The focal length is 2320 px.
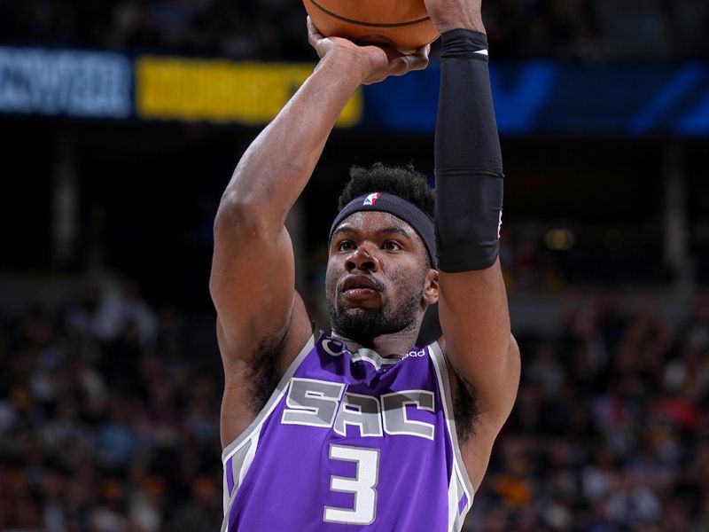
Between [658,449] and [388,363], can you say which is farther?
[658,449]

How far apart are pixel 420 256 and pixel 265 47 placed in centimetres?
2287

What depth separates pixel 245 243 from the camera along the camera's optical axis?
17.1 ft

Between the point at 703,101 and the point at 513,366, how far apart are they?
25618 mm

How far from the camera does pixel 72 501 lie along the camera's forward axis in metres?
19.3

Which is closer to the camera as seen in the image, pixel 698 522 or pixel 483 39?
pixel 483 39

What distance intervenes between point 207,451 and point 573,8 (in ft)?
42.6

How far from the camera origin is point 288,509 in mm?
5332

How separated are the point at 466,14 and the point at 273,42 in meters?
23.6

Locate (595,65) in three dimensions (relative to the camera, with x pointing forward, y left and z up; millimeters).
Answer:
(30641, -3180, 2653)

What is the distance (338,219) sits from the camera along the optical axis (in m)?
6.27

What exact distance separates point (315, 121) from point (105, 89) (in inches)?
882

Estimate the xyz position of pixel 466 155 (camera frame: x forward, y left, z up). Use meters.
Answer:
(5.36, -0.26, 0.26)

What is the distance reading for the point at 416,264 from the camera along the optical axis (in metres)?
6.13

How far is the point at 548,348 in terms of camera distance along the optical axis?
86.8 feet

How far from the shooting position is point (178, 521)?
19.7m

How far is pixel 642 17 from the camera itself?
1286 inches

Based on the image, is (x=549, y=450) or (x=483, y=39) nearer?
(x=483, y=39)

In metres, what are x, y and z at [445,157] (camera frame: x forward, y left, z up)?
(5.39, -0.21, 0.25)

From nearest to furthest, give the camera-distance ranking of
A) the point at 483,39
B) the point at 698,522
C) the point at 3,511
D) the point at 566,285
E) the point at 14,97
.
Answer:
the point at 483,39 → the point at 3,511 → the point at 698,522 → the point at 14,97 → the point at 566,285

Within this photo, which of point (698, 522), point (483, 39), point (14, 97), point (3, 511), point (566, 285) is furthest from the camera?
point (566, 285)

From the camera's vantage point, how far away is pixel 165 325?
2661 centimetres

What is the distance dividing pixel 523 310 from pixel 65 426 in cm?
1107
